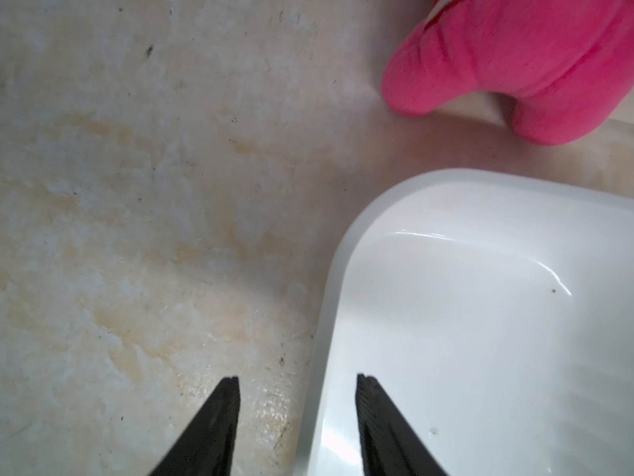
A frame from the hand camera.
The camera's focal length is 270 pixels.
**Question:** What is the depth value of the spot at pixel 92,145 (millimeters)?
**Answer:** 165 millimeters.

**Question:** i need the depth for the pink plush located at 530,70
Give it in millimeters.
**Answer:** 113 millimeters.

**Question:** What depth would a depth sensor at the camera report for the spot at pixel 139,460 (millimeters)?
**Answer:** 155 millimeters.

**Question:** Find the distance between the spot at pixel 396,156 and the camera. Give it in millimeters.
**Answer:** 168 millimeters.

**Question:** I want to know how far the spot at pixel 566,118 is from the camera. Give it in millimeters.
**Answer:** 132 millimeters.

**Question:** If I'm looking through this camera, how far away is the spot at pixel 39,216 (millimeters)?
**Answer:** 162 millimeters.

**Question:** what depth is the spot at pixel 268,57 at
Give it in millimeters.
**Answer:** 170 millimeters.

